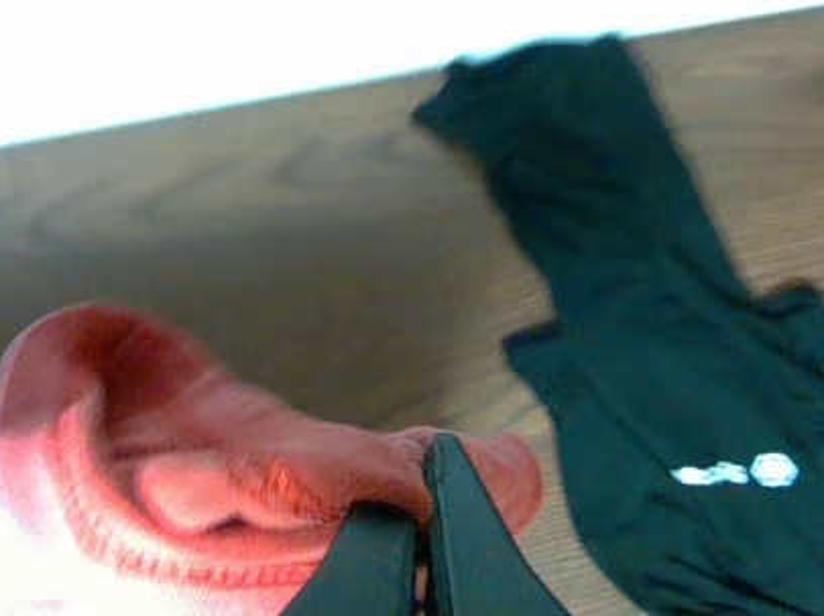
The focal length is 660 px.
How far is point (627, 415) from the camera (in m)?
0.48
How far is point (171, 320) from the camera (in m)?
0.57
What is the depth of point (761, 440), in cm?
46.4
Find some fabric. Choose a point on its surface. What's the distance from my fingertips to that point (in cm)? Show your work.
Where the fingertips would meet: pixel (413, 489), depth ≈ 9.5 cm
Fabric: pixel (739, 511), depth ≈ 45.2 cm
Ahead = object depth - fingertip depth = 45.2 - 9.5 = 35.7 cm
Right of the fingertips ≈ 22.4 cm
Down from the fingertips ≈ 14.8 cm
Distance = √(ahead² + right² + down²) = √(35.7² + 22.4² + 14.8²) = 44.7 cm
